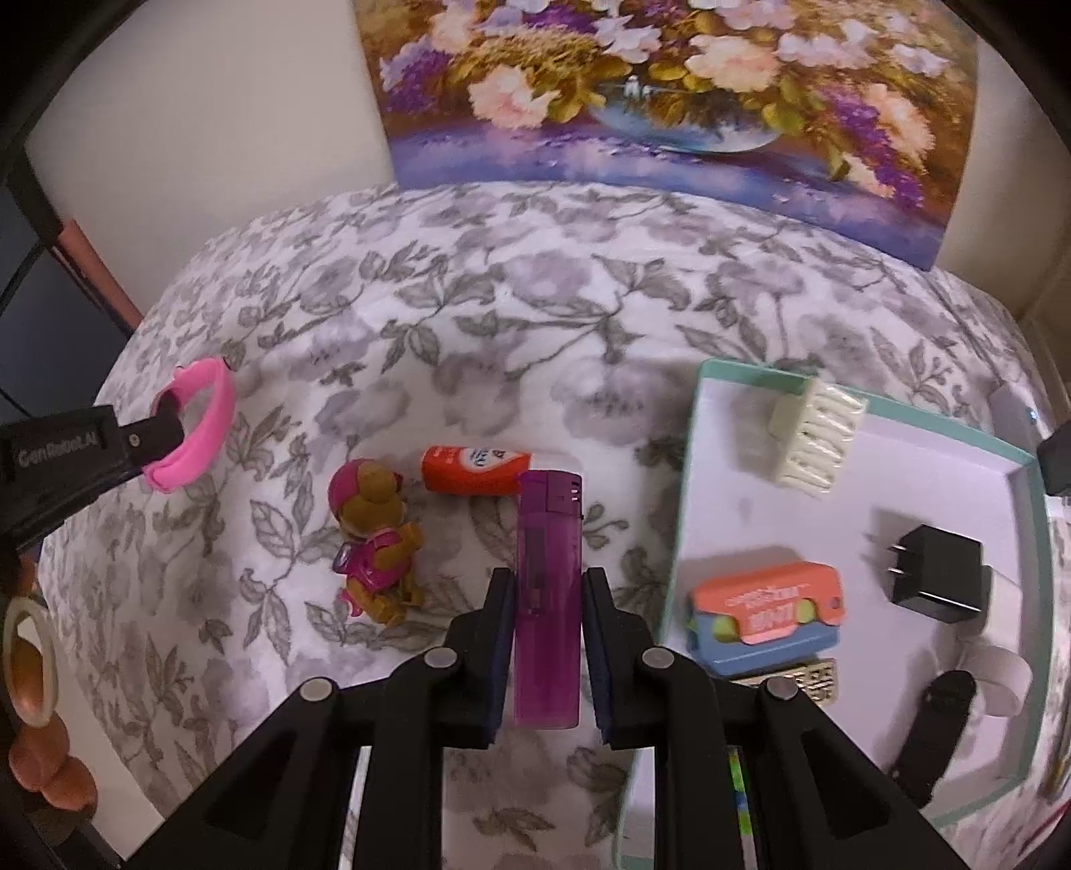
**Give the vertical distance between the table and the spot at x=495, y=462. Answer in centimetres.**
1.9

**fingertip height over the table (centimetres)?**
5.4

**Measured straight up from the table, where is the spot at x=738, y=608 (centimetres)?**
2.4

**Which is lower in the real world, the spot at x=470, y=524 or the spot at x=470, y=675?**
spot at x=470, y=524

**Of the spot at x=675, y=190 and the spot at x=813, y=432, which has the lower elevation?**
spot at x=675, y=190

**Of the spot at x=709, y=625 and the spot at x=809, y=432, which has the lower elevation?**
spot at x=709, y=625

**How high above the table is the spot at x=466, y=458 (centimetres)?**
2.0

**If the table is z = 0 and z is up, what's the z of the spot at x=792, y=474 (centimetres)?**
2.9

